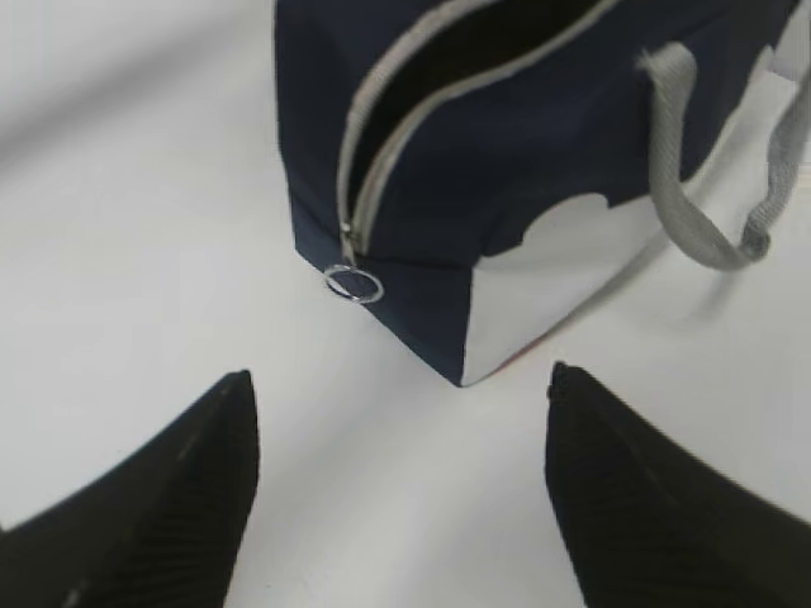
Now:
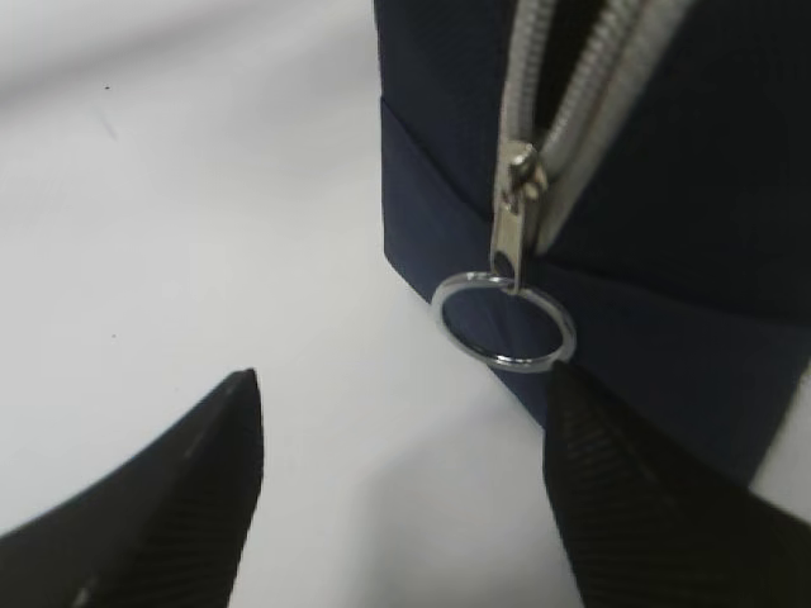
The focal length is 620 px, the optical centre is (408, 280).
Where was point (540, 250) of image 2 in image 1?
[361, 254]
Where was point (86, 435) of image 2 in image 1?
[132, 375]
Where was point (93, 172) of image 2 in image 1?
[77, 206]
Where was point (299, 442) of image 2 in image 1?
[262, 360]
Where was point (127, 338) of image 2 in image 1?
[140, 316]
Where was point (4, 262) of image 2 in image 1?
[35, 278]
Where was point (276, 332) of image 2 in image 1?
[235, 300]
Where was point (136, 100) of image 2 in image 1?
[92, 145]
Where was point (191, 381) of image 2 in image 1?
[189, 336]
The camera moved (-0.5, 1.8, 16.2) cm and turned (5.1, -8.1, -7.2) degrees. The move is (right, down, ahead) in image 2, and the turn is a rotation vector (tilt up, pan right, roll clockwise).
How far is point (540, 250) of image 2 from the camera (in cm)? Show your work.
Match in image 1: (361, 254)
Lens distortion: small
With the camera's turn undone = (361, 254) rotated by (-5.1, 8.1, 7.2) degrees = (449, 309)
Shift in x = 449 - 540 = -91 px
Pixels from centre = 449 - 408 = 41 px
Depth = (focal length × move right - pixels from centre × move ahead) / shift = (620 × (-0.5) - 41 × 16.2) / (-91) = (-310 - 664.2) / (-91) = -974.2 / (-91) = 10.7 cm
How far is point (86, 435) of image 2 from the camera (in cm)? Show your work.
Match in image 1: (132, 375)
Lens distortion: small
With the camera's turn undone = (132, 375) rotated by (-5.1, 8.1, 7.2) degrees = (216, 397)
Shift in x = 216 - 86 = 130 px
Pixels from centre = 216 - 408 = -192 px
Depth = (focal length × move right - pixels from centre × move ahead) / shift = (620 × (-0.5) - (-192) × 16.2) / 130 = (-310 - (-3110.4)) / 130 = 2800.4 / 130 = 21.5 cm
